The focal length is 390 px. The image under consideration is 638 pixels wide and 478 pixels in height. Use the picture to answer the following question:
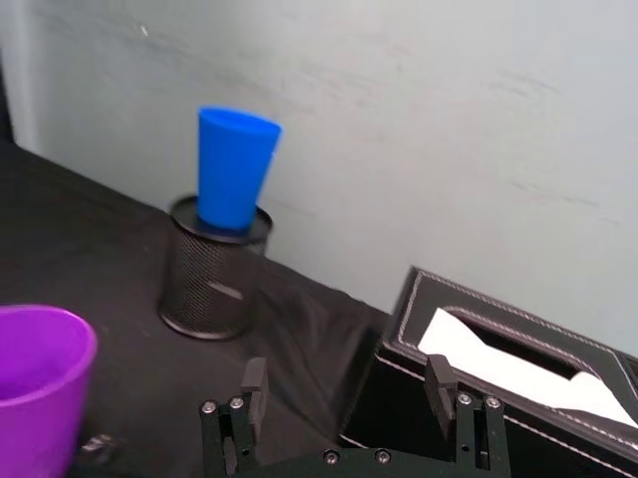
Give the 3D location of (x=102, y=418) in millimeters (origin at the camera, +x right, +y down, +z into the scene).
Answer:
(-135, 112, 243)

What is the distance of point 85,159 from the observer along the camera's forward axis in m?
0.924

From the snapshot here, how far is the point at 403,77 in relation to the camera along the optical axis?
0.630 metres

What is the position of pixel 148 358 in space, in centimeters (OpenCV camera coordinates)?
(-12.8, 9.0, 29.3)

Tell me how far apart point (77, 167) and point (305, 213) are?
597mm

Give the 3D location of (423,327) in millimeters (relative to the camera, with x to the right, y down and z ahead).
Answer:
(70, 59, 263)

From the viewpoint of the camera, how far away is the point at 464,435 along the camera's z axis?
125 millimetres

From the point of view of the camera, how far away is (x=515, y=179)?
2.048ft

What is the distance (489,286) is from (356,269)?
24.5 centimetres

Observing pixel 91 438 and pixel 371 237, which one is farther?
pixel 371 237

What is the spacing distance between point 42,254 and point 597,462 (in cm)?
45.0

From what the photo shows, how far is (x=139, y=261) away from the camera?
0.396m

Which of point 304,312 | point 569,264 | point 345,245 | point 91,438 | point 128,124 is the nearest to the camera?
point 91,438

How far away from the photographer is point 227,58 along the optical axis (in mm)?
718

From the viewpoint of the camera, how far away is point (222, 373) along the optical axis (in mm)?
300

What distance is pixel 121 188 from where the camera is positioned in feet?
3.004

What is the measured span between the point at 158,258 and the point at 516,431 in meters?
0.350

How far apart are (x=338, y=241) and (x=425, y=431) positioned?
538mm

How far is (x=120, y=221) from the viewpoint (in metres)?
0.455

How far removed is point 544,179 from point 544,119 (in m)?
0.091

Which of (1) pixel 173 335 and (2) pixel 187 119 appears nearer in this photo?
(1) pixel 173 335

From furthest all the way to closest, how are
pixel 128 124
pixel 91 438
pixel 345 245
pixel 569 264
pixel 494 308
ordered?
pixel 128 124
pixel 345 245
pixel 569 264
pixel 494 308
pixel 91 438

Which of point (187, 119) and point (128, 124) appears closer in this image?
point (187, 119)
